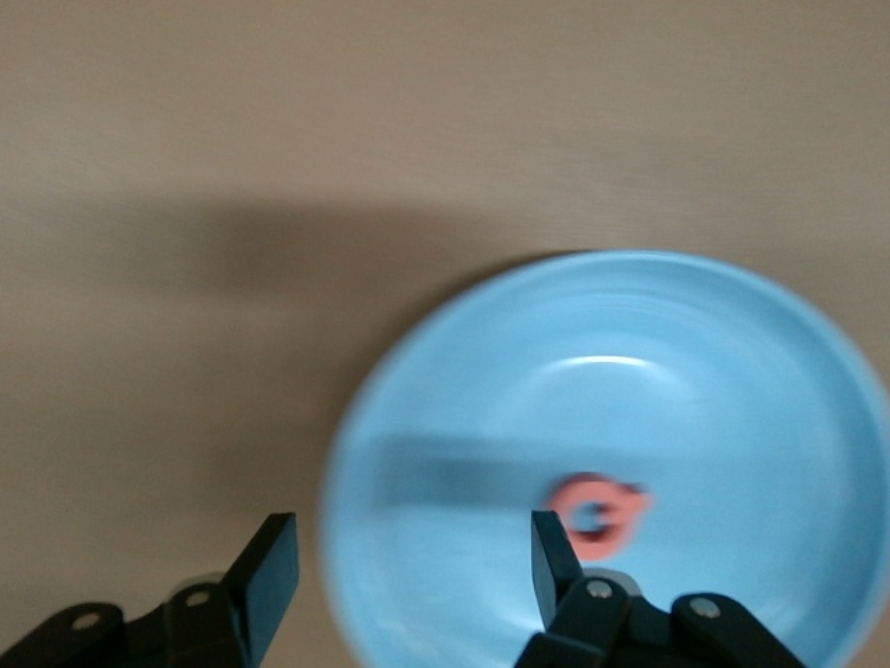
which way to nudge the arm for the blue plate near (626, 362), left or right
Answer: right
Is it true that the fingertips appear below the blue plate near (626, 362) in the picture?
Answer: yes
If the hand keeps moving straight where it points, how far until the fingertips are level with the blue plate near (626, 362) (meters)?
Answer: 0.035 m
